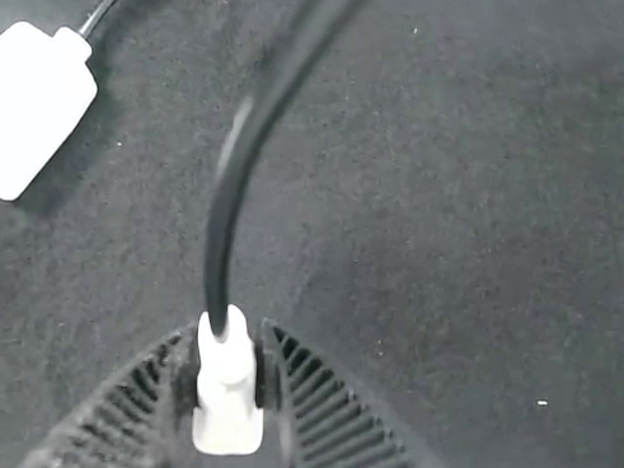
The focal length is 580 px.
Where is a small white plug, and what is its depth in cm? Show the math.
Pixel: (225, 396)
Edge pixels: (197, 379), (254, 379)
Span in the image = 254 − 197 = 57 px
Physical span ≈ 1.2 cm
Depth = focal length × physical span ÷ span in the image = 580 × 1.2 ÷ 57 = 12.2 cm
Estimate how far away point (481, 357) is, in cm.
17.9
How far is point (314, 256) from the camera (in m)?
0.183
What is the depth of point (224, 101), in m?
0.192
